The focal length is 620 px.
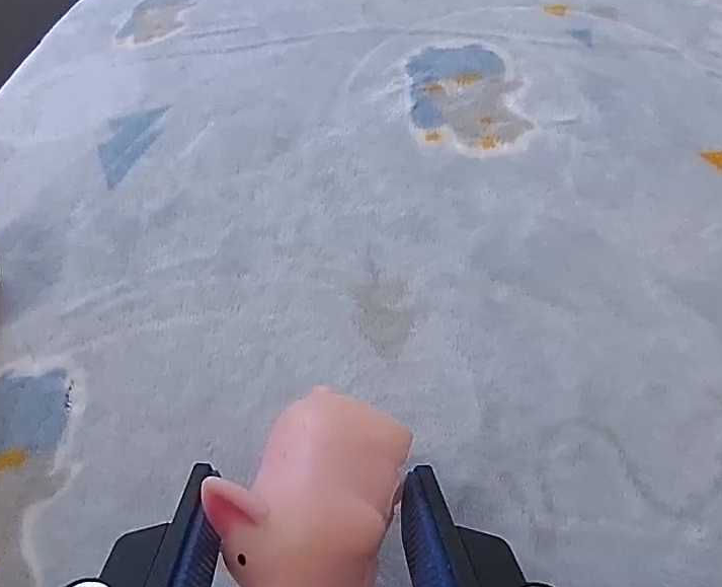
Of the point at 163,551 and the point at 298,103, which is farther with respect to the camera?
the point at 298,103

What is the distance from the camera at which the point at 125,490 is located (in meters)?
0.152

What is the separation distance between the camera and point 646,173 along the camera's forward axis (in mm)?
210

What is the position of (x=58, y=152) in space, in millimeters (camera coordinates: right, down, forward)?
(-140, -68, 261)

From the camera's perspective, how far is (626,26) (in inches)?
11.16

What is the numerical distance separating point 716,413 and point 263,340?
132mm

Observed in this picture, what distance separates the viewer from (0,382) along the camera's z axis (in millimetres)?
180

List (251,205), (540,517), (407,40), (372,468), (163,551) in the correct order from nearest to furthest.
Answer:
(163,551), (372,468), (540,517), (251,205), (407,40)

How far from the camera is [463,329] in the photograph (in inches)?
6.91

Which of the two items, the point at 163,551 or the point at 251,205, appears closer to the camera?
the point at 163,551

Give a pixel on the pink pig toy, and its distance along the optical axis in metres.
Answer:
(316, 523), 0.098 metres

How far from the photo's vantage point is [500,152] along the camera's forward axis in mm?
224

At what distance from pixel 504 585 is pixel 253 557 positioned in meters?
0.041

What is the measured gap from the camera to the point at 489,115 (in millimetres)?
240

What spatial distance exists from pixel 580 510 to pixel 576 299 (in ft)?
0.214

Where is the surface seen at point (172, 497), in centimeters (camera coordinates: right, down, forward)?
(-4.9, 5.3, 15.0)

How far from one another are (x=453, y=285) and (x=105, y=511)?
0.390 ft

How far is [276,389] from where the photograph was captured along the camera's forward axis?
0.554ft
